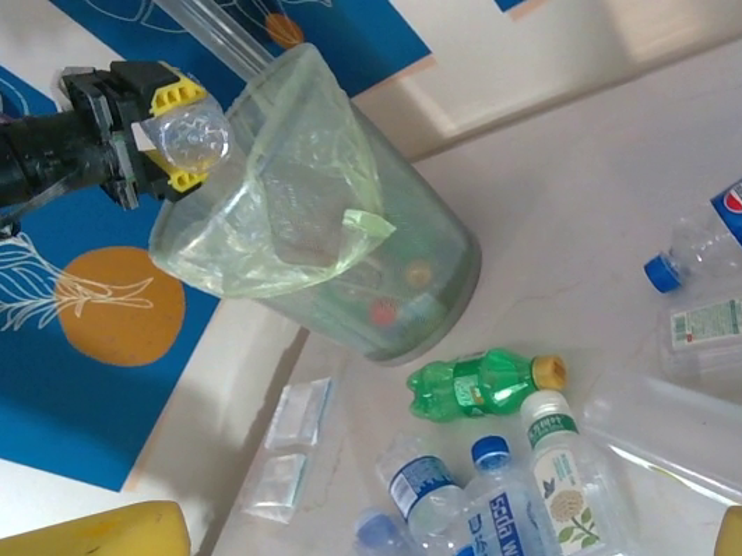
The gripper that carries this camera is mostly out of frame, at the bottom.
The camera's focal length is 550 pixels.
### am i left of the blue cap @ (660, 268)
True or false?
true

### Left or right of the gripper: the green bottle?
right

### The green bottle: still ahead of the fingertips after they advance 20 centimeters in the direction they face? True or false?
true

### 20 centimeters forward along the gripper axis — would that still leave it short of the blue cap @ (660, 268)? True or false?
true

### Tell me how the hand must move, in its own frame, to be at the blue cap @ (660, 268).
right: 17.0 centimeters / down: 7.9 centimeters / forward: 35.4 centimeters

